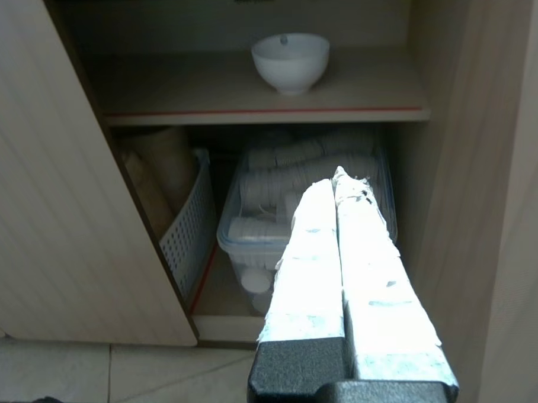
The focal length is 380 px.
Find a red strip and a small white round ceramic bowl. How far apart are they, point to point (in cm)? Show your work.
Red strip: pixel (202, 281), depth ≈ 84.5 cm
Small white round ceramic bowl: pixel (284, 64), depth ≈ 52.2 cm
Gap in the image plane ≈ 40.9 cm
Depth gap = 84.5 − 52.2 = 32.3 cm
Straight-line distance = √(gap in the image plane² + depth gap²) = √(40.9² + 32.3²) = 52.1 cm
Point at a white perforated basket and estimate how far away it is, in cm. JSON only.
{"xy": [189, 235], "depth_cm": 78.6}
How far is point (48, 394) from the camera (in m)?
0.772
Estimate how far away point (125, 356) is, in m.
0.807
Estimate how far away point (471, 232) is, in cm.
37.6
